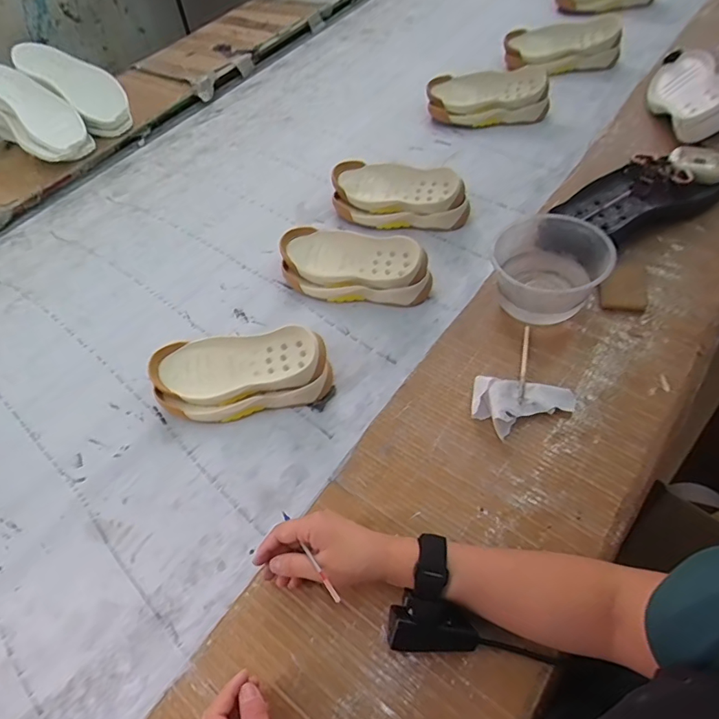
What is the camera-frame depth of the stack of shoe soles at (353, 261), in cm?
69.7
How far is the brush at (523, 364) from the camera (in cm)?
55.2
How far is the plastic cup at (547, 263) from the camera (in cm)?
57.0
